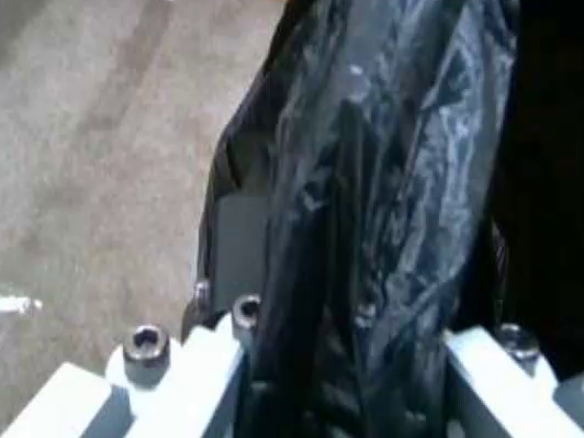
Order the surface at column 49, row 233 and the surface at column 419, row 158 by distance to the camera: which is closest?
the surface at column 419, row 158

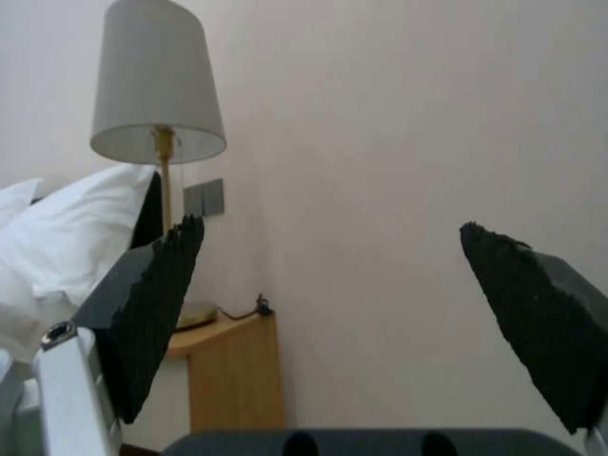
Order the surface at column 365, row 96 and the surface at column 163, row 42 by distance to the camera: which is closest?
the surface at column 163, row 42

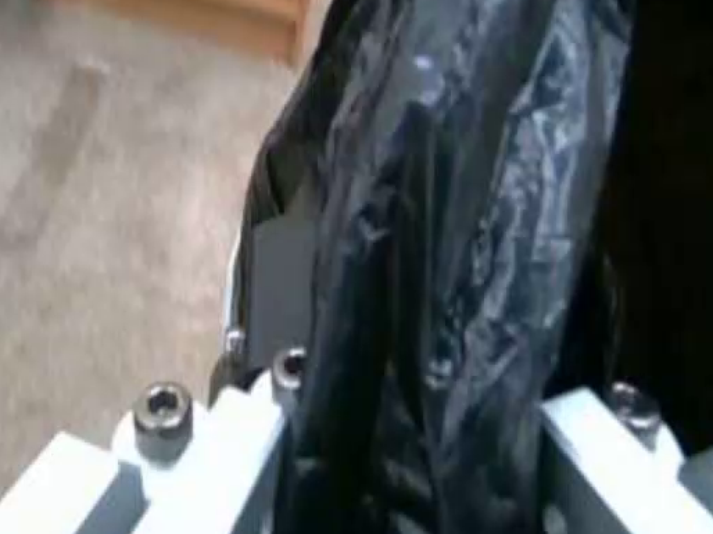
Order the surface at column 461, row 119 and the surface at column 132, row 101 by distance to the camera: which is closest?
the surface at column 461, row 119

